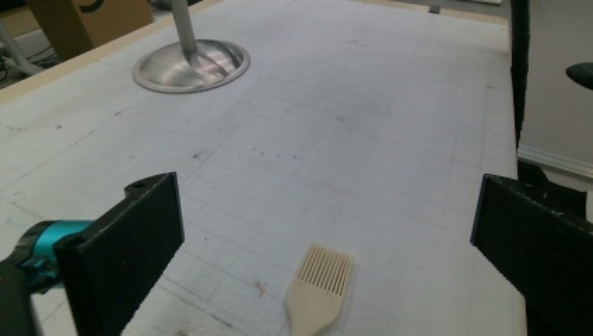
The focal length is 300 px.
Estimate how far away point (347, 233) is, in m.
0.216
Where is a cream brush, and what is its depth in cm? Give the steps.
Location: (318, 287)
Edges: (290, 284), (343, 302)
Apparent size = √((343 - 290)² + (302 - 284)²) = 56 px
Physical size ≈ 3.3 cm
Distance from the camera = focal length · physical size / apparent size = 300 · 3.3 / 56 = 17.7 cm
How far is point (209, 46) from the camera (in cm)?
42.2
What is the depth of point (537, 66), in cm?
174.1
